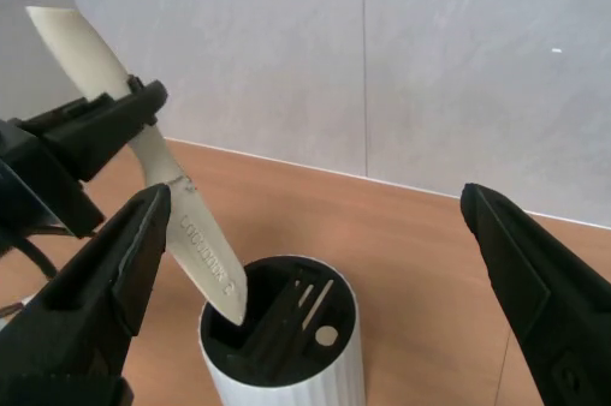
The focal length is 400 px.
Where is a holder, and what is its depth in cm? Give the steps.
Pixel: (291, 360)
Opposite edges: (199, 332), (360, 332)
Size in the image = 360 - 199 = 161 px
Physical size: about 14.6 cm
Depth = focal length * physical size / size in the image = 400 * 14.6 / 161 = 36.3 cm
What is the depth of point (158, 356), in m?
0.580
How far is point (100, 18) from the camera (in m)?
1.007
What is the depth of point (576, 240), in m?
0.642
